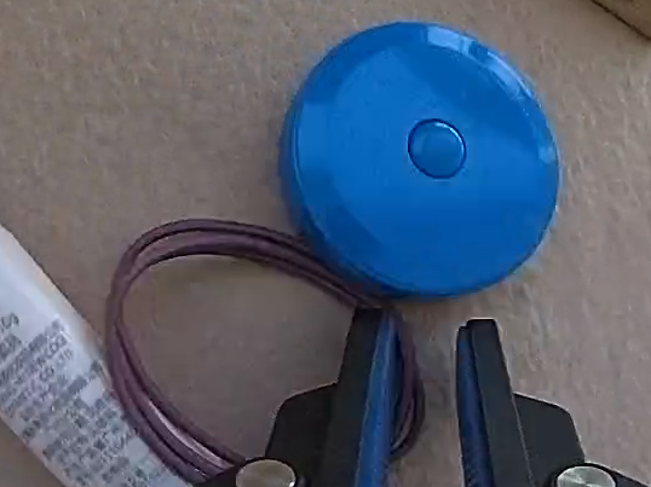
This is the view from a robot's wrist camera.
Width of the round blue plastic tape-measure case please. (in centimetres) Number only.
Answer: 5
